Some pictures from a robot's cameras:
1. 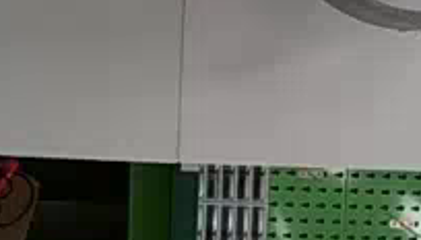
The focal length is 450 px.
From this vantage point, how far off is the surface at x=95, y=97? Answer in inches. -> About 18.7 in
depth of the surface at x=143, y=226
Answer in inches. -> About 24.6 in
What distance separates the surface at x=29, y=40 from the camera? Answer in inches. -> About 18.2 in
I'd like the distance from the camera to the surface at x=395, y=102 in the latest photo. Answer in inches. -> About 19.5 in
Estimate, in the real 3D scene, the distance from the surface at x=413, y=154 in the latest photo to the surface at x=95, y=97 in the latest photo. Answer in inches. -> About 13.9 in
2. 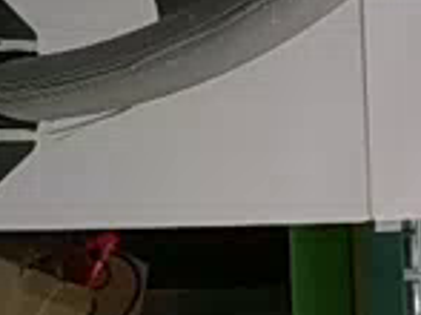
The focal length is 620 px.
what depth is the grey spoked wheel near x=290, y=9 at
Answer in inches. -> About 4.7 in
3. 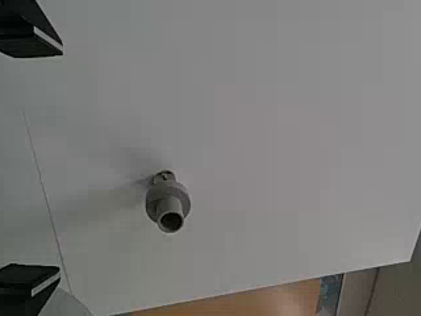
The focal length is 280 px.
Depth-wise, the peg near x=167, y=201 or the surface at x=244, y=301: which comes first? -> The peg near x=167, y=201
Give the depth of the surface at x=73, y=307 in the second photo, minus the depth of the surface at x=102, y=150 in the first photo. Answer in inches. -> 14.2 in
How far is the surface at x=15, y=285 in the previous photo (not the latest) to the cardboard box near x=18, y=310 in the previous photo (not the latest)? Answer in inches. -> About 1.3 in
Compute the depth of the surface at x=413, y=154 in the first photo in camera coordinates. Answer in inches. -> About 19.8 in
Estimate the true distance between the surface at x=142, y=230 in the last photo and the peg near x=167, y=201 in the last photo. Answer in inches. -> About 6.2 in
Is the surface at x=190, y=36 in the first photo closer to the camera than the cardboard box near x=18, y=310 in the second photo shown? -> Yes
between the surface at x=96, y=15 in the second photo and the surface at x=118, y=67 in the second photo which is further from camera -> The surface at x=96, y=15 in the second photo
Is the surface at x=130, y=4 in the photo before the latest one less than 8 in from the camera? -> No
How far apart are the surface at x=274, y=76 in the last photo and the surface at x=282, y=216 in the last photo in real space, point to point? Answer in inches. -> About 10.8 in
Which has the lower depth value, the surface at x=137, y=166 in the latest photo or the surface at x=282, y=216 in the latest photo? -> The surface at x=137, y=166 in the latest photo
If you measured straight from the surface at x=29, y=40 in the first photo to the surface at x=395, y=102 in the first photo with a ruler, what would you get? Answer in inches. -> About 15.8 in
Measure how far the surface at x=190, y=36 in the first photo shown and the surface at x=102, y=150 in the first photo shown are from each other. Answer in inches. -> About 6.1 in
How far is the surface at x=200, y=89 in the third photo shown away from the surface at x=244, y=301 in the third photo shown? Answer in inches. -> About 44.0 in
